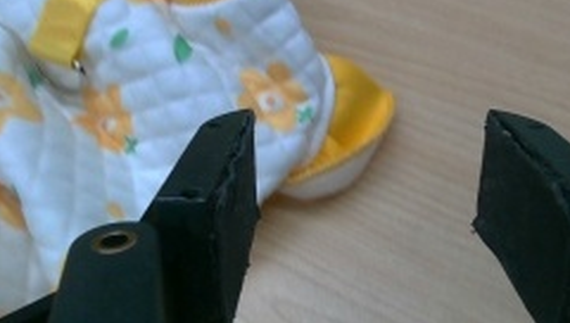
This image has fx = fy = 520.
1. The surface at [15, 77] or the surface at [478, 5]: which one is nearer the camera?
the surface at [15, 77]
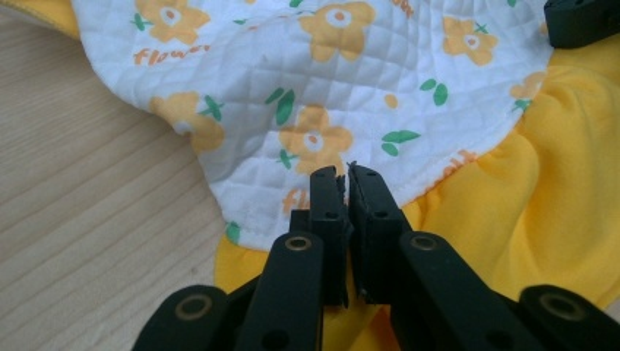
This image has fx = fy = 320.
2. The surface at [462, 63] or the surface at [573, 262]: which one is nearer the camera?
the surface at [573, 262]
